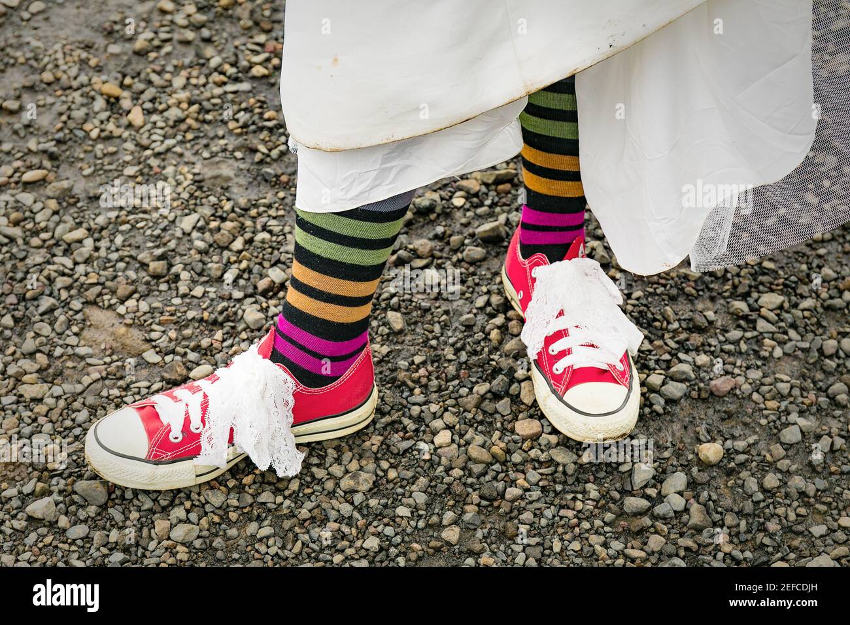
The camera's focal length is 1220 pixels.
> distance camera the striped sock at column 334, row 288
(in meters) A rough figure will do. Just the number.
1.00
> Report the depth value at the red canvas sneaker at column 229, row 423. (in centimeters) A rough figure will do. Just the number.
104
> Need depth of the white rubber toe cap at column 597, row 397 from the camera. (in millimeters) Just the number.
1102
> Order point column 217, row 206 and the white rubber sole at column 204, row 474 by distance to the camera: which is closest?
white rubber sole at column 204, row 474
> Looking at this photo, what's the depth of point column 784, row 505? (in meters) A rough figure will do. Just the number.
1.09
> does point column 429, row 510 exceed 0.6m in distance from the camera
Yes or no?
Yes.
